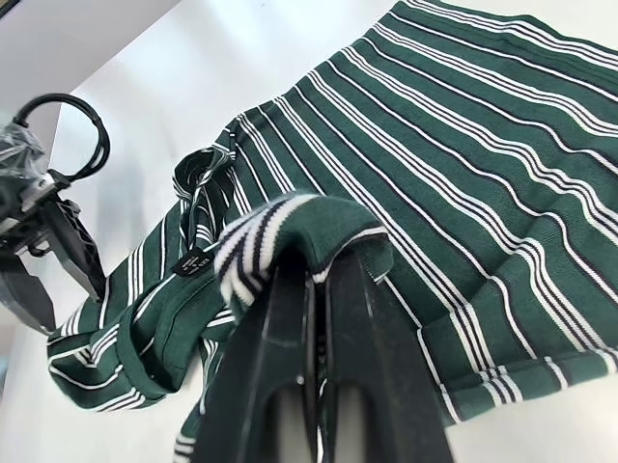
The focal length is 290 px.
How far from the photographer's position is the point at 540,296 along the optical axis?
13.2 cm

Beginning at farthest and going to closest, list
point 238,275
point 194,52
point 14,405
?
point 194,52 > point 14,405 > point 238,275

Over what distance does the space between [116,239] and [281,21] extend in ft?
1.134

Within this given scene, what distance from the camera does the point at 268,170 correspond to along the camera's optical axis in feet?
0.848

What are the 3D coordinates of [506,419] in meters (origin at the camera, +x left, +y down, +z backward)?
(-0.082, 0.074, -0.124)

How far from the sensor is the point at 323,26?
33.7 cm

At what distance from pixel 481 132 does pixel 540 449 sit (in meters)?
0.171

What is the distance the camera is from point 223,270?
7.7cm

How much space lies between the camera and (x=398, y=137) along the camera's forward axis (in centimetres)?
21.5

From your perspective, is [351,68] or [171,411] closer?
[171,411]

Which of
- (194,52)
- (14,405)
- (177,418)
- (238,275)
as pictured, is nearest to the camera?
(238,275)

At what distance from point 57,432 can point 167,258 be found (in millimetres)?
160

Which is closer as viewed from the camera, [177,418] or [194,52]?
[177,418]

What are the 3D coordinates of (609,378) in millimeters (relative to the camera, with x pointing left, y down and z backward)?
(-120, 54, -115)

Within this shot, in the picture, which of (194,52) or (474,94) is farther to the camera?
(194,52)

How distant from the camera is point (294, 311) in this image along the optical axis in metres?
0.063

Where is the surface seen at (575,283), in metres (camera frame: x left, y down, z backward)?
(-0.117, 0.017, -0.129)

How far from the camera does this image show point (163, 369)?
0.194 m

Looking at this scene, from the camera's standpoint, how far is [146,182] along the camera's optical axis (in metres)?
0.341

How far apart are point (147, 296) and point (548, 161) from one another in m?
0.264

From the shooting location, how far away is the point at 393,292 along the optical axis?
0.163 metres

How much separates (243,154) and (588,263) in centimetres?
26.2

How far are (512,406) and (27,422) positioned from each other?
36.9 centimetres
